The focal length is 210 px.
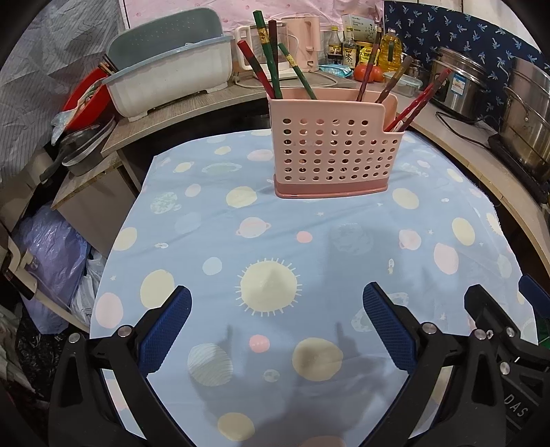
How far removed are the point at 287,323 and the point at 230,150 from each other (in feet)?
1.127

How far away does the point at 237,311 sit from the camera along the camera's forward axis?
0.205 m

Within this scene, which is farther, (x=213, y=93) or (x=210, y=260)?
(x=213, y=93)

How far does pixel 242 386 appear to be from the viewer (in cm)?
15.4

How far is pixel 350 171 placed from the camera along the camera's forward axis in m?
0.275

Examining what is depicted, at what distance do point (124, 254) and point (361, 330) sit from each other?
12.87 inches

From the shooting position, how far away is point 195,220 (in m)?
0.291

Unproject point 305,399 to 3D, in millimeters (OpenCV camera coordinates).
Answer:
(27, 161, 143)

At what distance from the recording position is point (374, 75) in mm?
646

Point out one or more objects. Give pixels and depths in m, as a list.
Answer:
- pink holder (333, 151): 0.252 m

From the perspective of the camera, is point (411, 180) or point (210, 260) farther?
point (411, 180)

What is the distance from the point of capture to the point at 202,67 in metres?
0.458

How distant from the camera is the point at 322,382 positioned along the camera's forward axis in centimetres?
15.3

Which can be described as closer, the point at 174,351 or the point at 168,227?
the point at 174,351

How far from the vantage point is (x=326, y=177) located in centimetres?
28.2

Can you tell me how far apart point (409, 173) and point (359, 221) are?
182 millimetres

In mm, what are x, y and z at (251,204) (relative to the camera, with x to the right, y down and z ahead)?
(-35, -28, 304)

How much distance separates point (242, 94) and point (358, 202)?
1.419ft
